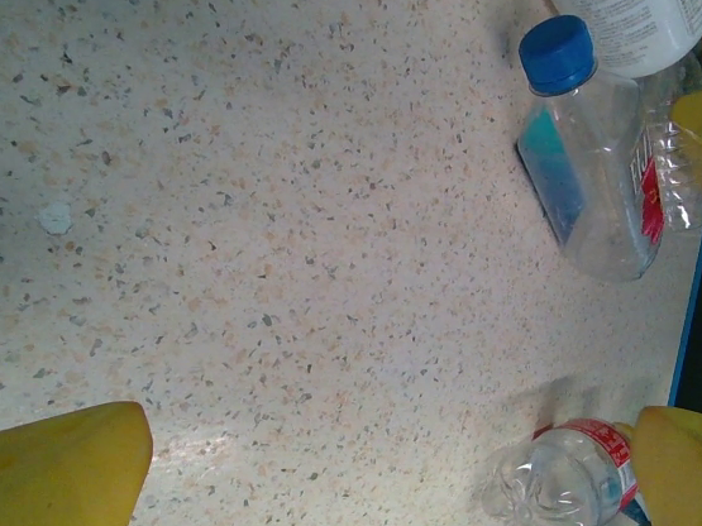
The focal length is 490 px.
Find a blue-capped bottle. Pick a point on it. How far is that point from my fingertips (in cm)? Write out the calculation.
Where the fingertips would meet: pixel (388, 431), depth ≈ 9.3 cm
Blue-capped bottle: pixel (582, 144), depth ≈ 23.5 cm
Ahead = object depth − fingertip depth = 23.5 − 9.3 = 14.2 cm
Right of the fingertips ≈ 9.5 cm
Down from the fingertips ≈ -8.5 cm
Straight-line distance = √(ahead² + right² + down²) = √(14.2² + 9.5² + (-8.5)²) = 19.1 cm
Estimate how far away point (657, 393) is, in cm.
54.8
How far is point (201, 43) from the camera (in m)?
0.14
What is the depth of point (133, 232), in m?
0.14
